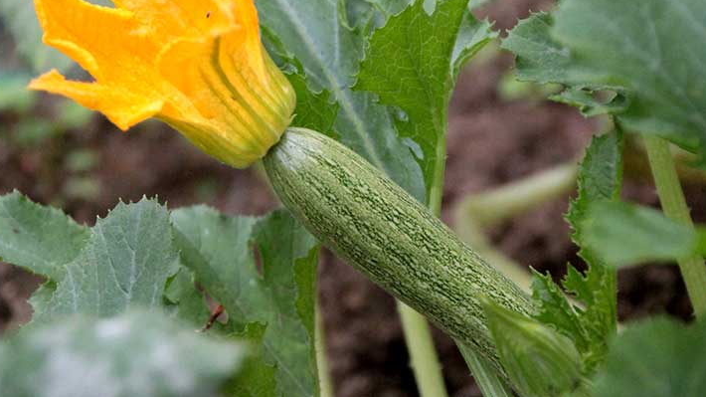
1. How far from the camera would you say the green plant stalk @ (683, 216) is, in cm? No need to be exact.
73 centimetres.
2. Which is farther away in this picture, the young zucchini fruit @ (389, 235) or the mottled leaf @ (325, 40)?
The mottled leaf.
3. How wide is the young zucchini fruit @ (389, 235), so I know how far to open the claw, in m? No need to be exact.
0.04 metres.
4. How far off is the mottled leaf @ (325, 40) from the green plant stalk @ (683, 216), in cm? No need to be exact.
22 centimetres.
